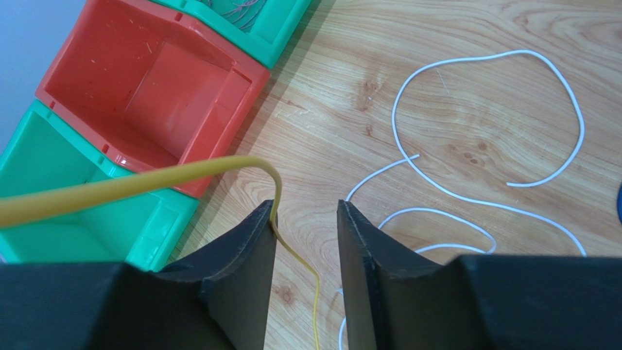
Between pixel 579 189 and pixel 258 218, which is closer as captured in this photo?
pixel 258 218

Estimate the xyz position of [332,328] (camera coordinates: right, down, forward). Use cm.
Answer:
(1.8, 11.1, 22.4)

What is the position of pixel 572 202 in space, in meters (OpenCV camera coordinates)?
(0.159, 0.017, 0.185)

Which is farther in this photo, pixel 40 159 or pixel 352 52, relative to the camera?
pixel 40 159

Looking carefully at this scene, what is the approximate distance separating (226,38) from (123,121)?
0.592 ft

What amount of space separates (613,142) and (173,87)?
36.1 cm

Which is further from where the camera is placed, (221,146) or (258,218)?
(221,146)

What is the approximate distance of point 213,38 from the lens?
232 millimetres

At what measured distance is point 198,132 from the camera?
0.25 m

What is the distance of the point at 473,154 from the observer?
0.21 meters

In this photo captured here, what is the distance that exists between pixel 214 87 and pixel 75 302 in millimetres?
300

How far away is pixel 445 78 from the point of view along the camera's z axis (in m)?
0.23

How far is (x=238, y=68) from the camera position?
9.57 inches

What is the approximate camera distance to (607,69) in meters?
0.19

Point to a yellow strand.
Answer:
(146, 183)

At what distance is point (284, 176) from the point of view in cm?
26.2

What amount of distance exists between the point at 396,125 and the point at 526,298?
0.21m

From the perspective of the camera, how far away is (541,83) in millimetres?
203
